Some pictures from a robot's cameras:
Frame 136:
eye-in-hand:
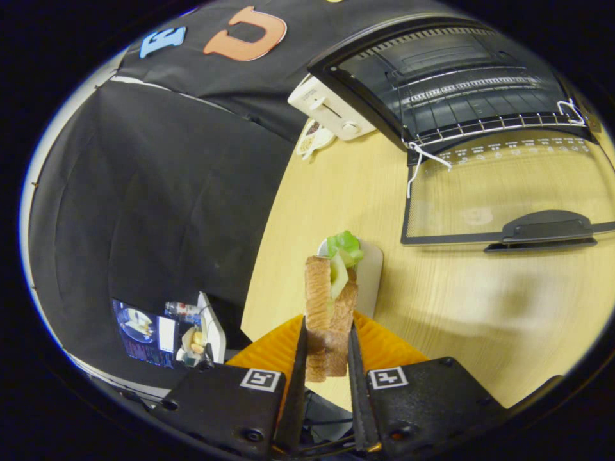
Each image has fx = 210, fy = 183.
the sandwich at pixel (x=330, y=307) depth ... 0.116 m
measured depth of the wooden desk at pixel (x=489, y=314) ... 0.123 m
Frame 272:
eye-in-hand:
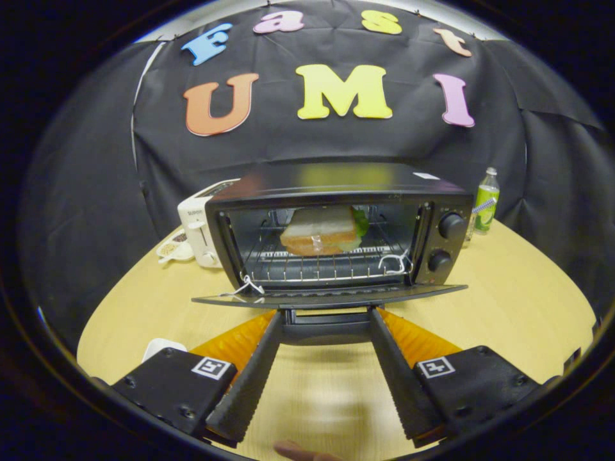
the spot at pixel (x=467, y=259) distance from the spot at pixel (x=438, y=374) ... 0.383 m
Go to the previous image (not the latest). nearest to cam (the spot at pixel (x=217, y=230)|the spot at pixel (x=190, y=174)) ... the spot at pixel (x=190, y=174)
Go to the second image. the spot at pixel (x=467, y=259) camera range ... 0.325 m
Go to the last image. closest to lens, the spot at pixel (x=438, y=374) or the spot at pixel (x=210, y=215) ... the spot at pixel (x=438, y=374)
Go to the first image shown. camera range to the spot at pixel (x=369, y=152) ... 0.340 m
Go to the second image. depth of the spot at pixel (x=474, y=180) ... 0.659 m
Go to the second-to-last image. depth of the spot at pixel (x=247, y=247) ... 0.996 m
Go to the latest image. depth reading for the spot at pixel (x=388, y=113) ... 0.610 m
